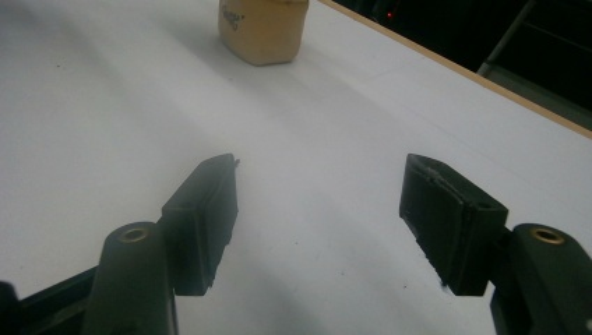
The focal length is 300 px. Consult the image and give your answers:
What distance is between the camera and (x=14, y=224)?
130mm

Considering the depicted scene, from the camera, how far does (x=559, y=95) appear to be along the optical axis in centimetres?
132.9

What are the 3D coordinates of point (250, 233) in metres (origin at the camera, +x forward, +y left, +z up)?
(0.151, 0.022, -0.033)

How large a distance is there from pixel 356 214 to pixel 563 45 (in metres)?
1.60

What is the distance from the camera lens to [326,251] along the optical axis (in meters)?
0.15

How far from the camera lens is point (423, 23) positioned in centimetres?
161.0

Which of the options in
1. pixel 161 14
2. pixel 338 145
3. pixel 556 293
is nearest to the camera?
pixel 556 293

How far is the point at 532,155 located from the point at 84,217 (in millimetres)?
336

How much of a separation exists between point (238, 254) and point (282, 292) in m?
0.03

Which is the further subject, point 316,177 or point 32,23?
point 32,23

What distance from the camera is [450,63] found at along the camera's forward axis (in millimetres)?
456

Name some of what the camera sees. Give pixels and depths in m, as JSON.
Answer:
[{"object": "tan container", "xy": [263, 27], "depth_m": 0.253}]

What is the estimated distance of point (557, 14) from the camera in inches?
47.71

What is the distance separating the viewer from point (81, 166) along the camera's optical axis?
6.24 inches

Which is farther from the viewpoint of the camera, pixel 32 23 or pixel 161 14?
pixel 161 14

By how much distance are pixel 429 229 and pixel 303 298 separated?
0.238ft

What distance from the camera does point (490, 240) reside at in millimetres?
70

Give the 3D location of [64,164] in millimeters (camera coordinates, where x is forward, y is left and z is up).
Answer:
(157, 120, 2)
